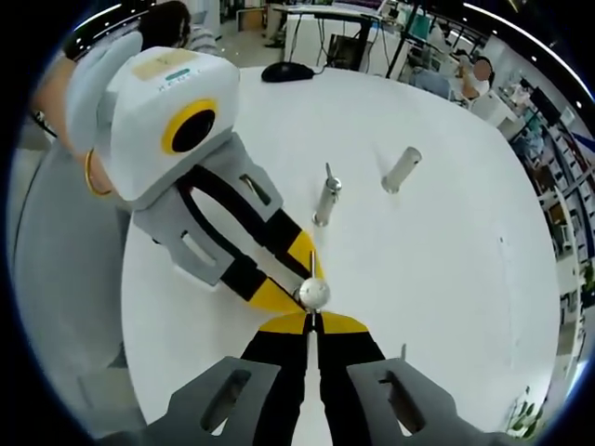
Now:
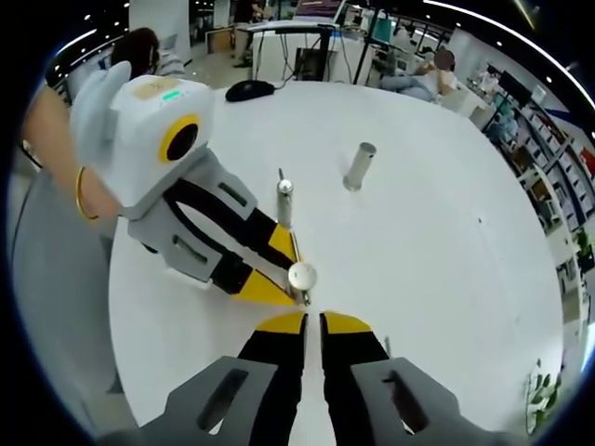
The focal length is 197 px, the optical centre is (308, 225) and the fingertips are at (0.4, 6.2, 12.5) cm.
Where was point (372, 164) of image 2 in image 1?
[414, 170]
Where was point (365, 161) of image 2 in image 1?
[409, 166]
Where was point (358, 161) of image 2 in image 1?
[401, 164]
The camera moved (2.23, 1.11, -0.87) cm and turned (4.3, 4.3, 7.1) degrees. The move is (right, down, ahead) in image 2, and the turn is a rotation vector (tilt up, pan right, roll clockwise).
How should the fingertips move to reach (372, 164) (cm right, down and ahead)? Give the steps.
In image 1: (414, 170)
Lens distortion: too large to triangulate
Depth ≈ 28.0 cm
Right of the camera ≈ 9.8 cm
Down from the camera ≈ -9.3 cm
From the fingertips = (right, down, depth) - fingertips = (9.8, -9.3, 28.0) - (0.4, 6.2, 12.5) = (9.4, -15.5, 15.5) cm
If I closed now, would that point be between the fingertips? no
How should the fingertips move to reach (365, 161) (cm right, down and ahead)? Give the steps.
In image 1: (409, 166)
Lens distortion: too large to triangulate
Depth ≈ 20.6 cm
Right of the camera ≈ 6.5 cm
Down from the camera ≈ -7.2 cm
From the fingertips = (right, down, depth) - fingertips = (6.5, -7.2, 20.6) - (0.4, 6.2, 12.5) = (6.1, -13.4, 8.1) cm
If I closed now, would that point be between the fingertips? no
